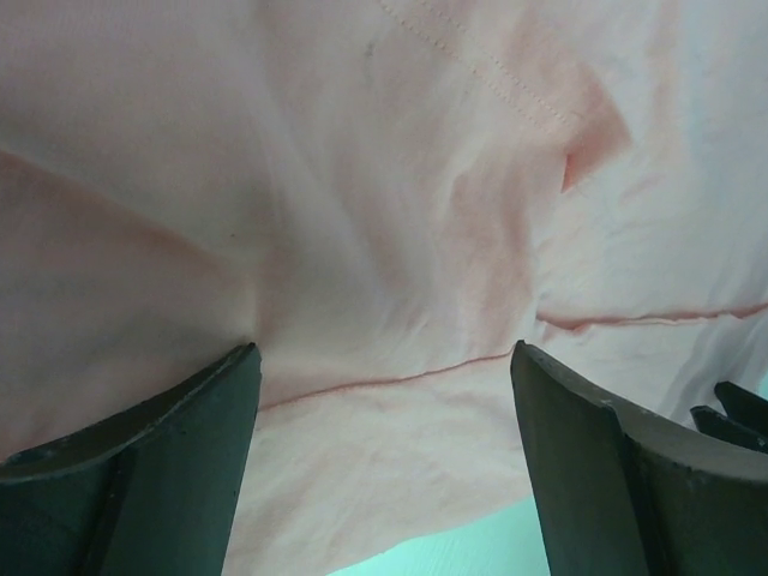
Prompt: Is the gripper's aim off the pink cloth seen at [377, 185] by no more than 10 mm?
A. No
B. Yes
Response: A

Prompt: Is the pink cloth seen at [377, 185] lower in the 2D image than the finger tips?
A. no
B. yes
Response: A

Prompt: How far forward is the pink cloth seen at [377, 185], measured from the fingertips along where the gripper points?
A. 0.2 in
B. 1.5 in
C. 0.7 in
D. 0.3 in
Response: B

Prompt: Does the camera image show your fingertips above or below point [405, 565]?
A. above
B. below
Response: A

